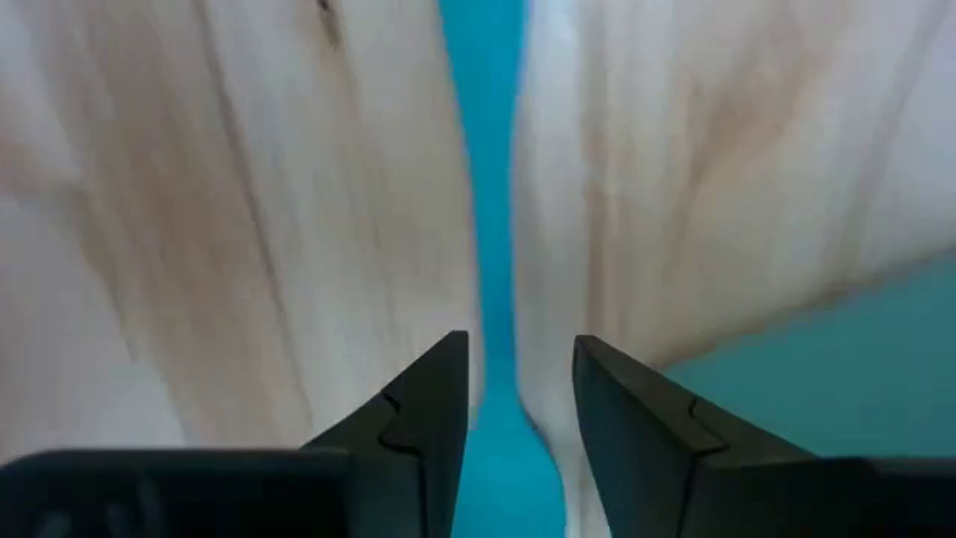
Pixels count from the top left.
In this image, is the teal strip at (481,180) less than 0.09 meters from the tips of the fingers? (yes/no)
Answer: Yes
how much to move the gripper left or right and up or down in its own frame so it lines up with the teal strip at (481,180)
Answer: Left by 0.010 meters; up by 0.036 meters
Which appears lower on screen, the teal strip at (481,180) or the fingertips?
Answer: The fingertips
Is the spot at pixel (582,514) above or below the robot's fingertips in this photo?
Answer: Below
